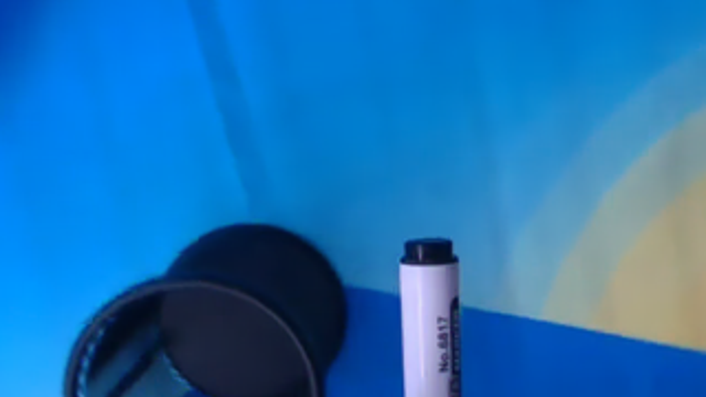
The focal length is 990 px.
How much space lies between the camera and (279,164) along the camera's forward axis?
436mm

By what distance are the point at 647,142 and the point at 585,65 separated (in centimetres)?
4.3

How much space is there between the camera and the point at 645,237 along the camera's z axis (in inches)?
16.68

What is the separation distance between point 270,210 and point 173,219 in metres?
0.04

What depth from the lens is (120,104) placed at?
0.44 meters

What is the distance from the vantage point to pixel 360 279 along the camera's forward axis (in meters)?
0.44

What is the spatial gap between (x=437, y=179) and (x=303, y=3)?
0.308 feet

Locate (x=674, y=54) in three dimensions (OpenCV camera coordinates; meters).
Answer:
(0.135, -0.061, 0.408)

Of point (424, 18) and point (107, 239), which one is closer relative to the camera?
point (424, 18)

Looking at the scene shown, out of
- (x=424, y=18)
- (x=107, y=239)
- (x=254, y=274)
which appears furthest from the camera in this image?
(x=107, y=239)

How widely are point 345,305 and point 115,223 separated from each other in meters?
0.11

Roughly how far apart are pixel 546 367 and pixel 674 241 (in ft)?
0.26

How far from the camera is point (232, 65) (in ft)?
1.41

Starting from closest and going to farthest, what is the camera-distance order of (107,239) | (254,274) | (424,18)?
(254,274) → (424,18) → (107,239)

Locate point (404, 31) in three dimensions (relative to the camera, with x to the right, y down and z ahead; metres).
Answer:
(0.022, -0.070, 0.419)

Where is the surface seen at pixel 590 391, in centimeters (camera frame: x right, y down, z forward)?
(10.6, 8.6, 43.9)

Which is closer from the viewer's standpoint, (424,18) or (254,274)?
(254,274)

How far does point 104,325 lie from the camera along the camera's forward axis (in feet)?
1.19

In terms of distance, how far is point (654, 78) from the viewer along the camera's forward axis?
410 mm

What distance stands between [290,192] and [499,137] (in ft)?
0.31

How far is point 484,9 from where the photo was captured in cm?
41.3

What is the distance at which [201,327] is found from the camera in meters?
0.45
